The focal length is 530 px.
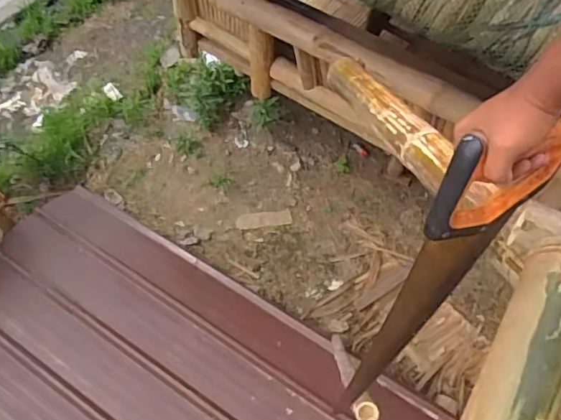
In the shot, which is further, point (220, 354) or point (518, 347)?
point (220, 354)

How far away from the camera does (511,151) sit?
0.492m

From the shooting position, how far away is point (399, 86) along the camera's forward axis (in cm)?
172.4

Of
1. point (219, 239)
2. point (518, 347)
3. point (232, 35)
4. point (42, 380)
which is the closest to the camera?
point (518, 347)

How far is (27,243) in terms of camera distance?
2.241 meters

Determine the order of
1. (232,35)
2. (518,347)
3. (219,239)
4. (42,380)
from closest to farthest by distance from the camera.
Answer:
(518,347) < (42,380) < (232,35) < (219,239)

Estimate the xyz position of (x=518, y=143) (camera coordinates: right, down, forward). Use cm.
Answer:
(21.4, -6.0, 48.7)

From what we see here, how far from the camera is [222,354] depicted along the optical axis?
222.8cm

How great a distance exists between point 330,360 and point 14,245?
1.417m

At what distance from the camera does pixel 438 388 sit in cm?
252.1

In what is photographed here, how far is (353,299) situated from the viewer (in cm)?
271.7

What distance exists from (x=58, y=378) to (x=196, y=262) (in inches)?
29.96

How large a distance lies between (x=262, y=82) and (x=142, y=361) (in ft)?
4.172

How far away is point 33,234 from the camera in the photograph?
228.6 centimetres

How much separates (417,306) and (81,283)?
188.1cm

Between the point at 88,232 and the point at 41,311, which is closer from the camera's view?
the point at 41,311

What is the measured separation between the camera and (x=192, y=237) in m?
2.849

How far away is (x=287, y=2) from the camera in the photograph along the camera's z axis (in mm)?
2712

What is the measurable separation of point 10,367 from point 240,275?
1.128 meters

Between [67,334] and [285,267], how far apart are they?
3.686 feet

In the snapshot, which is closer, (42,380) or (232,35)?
(42,380)

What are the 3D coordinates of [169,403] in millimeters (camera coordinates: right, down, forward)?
(-433, 751, 2084)

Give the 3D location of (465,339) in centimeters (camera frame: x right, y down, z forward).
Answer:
(90.1, 62.8, 266.4)
